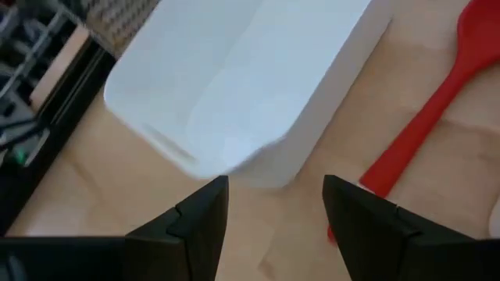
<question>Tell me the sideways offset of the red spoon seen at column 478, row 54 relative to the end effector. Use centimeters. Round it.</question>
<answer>Something like 12 centimeters to the right.</answer>
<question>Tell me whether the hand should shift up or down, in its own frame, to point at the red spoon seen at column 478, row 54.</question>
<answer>Shift up.</answer>
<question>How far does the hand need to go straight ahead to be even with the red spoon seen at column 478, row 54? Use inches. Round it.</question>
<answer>The red spoon seen at column 478, row 54 is 2 inches ahead.</answer>
